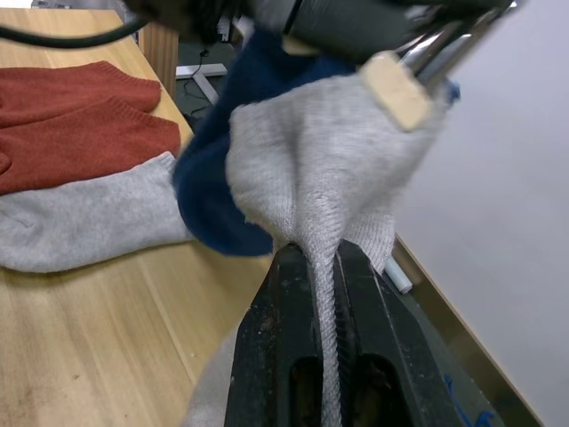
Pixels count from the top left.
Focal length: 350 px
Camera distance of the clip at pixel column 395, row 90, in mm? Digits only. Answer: 89
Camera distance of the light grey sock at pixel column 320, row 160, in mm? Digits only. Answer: 89
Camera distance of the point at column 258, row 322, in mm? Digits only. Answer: 65
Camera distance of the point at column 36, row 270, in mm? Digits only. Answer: 245
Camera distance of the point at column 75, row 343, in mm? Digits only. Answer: 239
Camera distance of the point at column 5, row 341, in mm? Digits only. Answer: 228
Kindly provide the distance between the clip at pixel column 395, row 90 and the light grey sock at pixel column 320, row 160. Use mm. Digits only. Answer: 27
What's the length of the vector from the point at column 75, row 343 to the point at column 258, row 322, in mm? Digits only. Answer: 236
